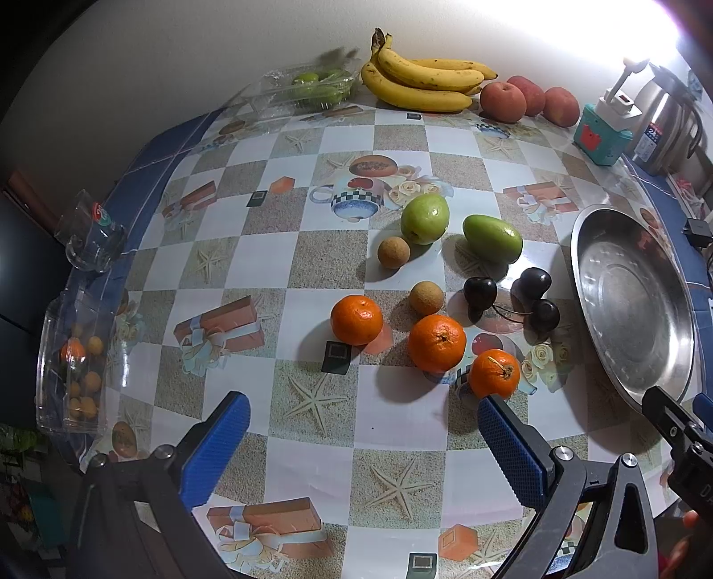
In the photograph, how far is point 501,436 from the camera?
84 mm

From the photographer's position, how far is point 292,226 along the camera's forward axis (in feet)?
0.836

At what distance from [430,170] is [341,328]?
20.8 centimetres

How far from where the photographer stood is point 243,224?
263 millimetres

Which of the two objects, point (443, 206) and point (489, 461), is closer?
point (489, 461)

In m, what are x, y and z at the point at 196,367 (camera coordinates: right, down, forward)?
(-0.148, 0.048, 0.212)

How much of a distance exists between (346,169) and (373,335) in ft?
0.654

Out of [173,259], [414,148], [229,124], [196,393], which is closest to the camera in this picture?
[196,393]

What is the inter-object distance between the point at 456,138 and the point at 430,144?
4.2 centimetres

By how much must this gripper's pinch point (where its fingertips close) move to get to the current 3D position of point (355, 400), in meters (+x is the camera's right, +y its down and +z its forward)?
(-0.004, 0.028, 0.061)

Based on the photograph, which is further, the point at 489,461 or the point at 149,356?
the point at 149,356

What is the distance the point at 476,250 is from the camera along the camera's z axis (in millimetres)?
216

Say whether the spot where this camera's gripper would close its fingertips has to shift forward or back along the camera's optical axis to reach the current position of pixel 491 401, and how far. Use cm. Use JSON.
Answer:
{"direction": "back", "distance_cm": 3.2}

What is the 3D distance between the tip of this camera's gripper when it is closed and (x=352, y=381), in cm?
6.8

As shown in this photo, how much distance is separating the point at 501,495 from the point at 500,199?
0.912ft

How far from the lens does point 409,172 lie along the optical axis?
0.269m

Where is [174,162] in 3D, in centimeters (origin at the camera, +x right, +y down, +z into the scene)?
(-33.0, -26.7, 34.7)

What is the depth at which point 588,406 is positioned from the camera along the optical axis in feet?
0.545

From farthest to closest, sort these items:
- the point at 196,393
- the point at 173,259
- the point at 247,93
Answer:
the point at 247,93 → the point at 173,259 → the point at 196,393

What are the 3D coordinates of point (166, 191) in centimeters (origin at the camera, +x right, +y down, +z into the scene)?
(-29.5, -18.5, 30.9)

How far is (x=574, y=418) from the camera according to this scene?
165 millimetres

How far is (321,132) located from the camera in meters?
0.309

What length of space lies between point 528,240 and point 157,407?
0.398 m

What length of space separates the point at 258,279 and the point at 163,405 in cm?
15.6

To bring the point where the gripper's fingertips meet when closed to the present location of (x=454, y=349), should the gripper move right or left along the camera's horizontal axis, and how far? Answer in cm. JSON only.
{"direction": "right", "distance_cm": 6.0}

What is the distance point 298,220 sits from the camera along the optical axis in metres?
0.257

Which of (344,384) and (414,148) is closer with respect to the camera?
(344,384)
